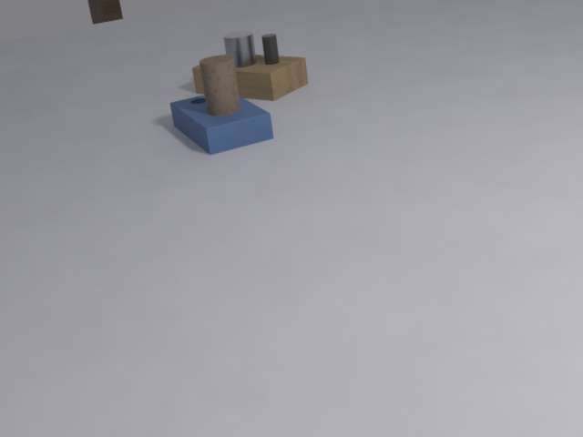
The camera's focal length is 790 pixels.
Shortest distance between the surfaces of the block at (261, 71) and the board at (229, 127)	34 mm
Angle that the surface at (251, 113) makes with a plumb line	88 deg
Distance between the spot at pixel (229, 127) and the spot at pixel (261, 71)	117 mm
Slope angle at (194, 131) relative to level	90 deg
